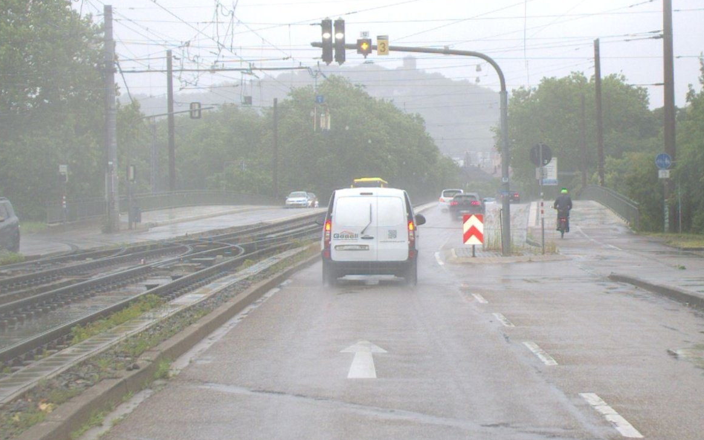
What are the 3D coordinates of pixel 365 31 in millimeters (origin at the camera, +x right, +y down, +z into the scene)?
(365, -4864, 53808)

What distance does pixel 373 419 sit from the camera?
47.6 feet

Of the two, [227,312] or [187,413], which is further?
[227,312]

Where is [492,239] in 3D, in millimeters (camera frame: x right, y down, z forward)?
(3534, 478, 52125)

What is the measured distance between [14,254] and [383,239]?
13185 mm

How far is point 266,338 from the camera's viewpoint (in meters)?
22.8

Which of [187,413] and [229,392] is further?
[229,392]

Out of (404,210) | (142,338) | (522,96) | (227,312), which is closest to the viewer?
(142,338)

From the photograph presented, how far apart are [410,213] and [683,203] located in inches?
1739

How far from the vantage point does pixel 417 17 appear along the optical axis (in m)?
53.7

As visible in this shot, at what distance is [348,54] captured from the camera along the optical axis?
176 ft

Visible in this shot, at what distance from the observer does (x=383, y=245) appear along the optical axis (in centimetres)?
3677

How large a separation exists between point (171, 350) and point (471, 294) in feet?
111

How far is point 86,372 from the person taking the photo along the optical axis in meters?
16.7

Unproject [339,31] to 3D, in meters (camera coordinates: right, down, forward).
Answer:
(-0.32, -4.86, 53.71)

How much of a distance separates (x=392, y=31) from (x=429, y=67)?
7.21 ft

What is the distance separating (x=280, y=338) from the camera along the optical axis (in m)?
22.8

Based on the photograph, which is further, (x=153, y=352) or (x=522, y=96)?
(x=522, y=96)

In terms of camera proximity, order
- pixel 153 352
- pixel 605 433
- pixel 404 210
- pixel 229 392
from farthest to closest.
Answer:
pixel 404 210 → pixel 153 352 → pixel 229 392 → pixel 605 433

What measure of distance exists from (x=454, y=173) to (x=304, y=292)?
19.6 metres

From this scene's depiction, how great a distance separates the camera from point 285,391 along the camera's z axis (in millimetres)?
16535

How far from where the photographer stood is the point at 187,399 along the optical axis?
15973 mm

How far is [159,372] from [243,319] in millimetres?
8890
